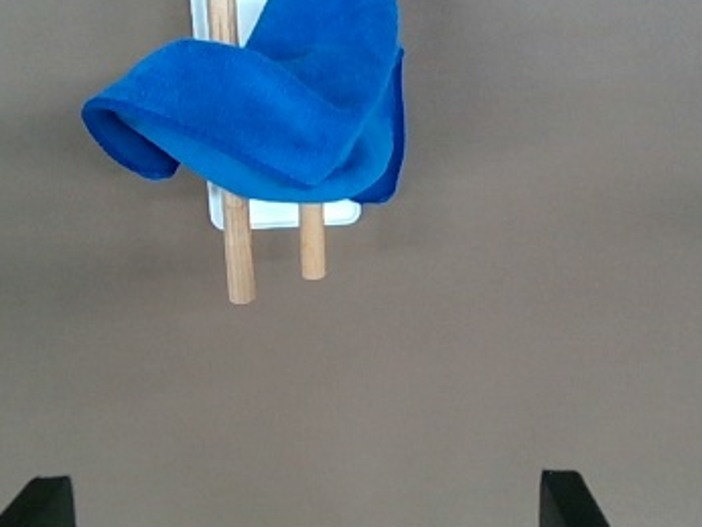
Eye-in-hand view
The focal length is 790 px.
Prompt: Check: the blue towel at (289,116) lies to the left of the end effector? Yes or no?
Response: Yes

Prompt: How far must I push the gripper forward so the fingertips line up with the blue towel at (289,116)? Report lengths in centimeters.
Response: Still 20.9 cm.

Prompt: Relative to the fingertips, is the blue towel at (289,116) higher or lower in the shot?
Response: In the shot, the blue towel at (289,116) appears higher than the fingertips.

